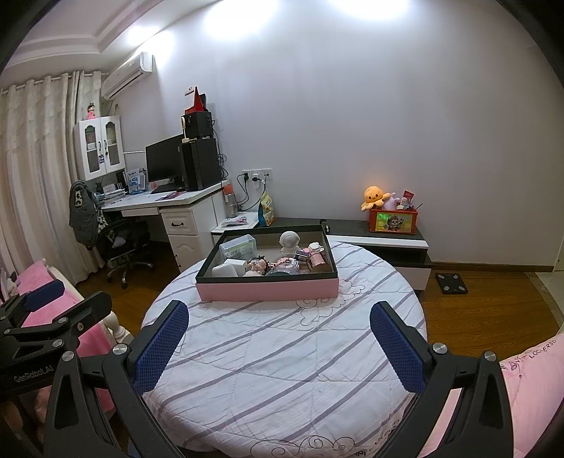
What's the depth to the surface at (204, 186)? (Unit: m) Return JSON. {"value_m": 1.487}
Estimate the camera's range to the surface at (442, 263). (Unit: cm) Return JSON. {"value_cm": 143.8}
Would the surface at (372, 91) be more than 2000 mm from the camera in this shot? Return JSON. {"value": false}
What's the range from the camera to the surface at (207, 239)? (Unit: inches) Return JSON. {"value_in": 58.2}
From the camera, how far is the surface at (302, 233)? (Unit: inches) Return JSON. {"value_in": 23.5}
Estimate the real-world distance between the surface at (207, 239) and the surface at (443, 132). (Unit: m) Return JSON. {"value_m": 1.885}
